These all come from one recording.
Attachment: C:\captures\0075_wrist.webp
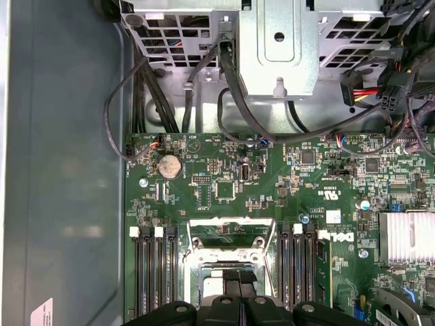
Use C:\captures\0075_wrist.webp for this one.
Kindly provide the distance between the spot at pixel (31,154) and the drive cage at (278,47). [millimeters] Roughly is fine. ~143 millimetres
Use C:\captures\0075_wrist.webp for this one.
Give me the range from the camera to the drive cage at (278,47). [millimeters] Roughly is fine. ~160 millimetres
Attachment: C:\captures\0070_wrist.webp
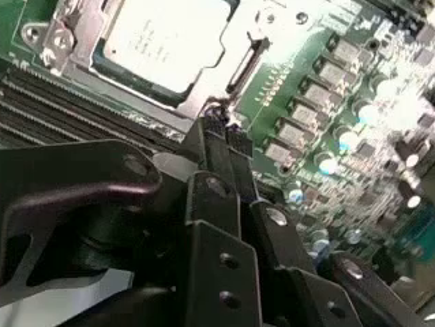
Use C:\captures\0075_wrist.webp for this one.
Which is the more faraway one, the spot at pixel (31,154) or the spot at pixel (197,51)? The spot at pixel (197,51)
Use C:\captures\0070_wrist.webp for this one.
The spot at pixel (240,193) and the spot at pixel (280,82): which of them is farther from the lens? The spot at pixel (280,82)
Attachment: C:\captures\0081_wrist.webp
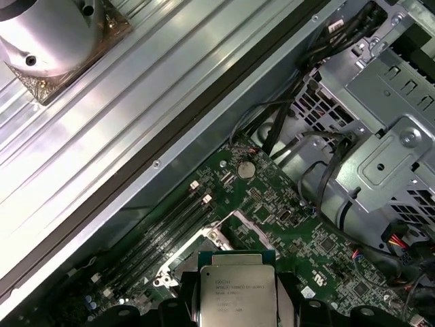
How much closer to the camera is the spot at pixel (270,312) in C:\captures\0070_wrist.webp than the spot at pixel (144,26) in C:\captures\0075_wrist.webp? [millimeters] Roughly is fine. 77 millimetres
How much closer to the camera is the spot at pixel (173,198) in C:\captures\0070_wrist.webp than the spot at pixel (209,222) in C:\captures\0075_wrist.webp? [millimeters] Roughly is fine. 118 millimetres
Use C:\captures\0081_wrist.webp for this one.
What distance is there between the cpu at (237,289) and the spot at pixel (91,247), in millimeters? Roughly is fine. ~172 millimetres
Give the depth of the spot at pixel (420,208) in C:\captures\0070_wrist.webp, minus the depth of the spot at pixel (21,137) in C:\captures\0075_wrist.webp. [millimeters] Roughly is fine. 157 millimetres
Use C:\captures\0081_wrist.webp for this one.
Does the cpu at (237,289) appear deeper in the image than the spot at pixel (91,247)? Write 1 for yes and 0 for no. 0
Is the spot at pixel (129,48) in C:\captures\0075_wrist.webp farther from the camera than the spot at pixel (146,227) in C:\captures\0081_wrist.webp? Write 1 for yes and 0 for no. 0
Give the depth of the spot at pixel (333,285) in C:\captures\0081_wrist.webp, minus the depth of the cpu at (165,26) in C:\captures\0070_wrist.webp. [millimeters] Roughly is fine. 83 millimetres
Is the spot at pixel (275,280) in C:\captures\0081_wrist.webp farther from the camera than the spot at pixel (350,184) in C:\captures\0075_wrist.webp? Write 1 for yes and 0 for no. 0
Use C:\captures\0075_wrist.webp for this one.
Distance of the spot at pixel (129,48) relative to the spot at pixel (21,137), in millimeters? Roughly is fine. ~161 millimetres
